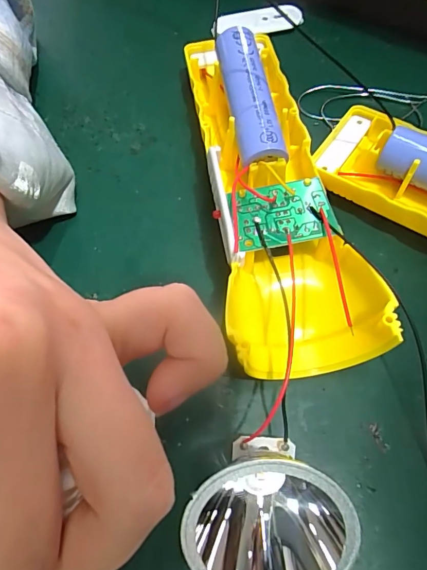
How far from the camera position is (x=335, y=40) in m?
0.219

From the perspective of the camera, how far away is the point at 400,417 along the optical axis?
13.9cm

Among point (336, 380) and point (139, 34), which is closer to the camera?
point (336, 380)

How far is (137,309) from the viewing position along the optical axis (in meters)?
0.095

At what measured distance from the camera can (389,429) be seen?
0.138m

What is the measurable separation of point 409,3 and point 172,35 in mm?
124

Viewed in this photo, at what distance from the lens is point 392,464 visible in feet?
0.436

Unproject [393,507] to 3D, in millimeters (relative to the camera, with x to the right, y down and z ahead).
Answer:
(56, 69, 127)

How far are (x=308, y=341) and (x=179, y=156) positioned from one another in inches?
4.06

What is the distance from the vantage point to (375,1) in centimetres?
20.4

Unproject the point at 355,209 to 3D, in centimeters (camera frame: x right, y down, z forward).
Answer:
(6.0, -3.2, 17.0)

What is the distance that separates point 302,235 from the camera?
0.446ft

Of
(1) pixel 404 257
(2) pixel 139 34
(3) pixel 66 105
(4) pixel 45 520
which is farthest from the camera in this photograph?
(2) pixel 139 34

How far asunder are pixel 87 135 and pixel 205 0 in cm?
11.5

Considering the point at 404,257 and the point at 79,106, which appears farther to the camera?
the point at 79,106

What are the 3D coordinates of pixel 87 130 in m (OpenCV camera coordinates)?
(-0.062, -0.076, 0.192)

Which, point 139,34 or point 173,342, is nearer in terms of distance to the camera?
point 173,342

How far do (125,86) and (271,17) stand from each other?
0.090m

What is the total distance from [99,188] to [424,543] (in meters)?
0.177

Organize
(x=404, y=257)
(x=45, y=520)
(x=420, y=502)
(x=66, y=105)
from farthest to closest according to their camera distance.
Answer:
1. (x=66, y=105)
2. (x=404, y=257)
3. (x=420, y=502)
4. (x=45, y=520)

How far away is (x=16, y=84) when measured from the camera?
166mm

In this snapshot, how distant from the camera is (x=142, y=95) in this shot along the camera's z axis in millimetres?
203
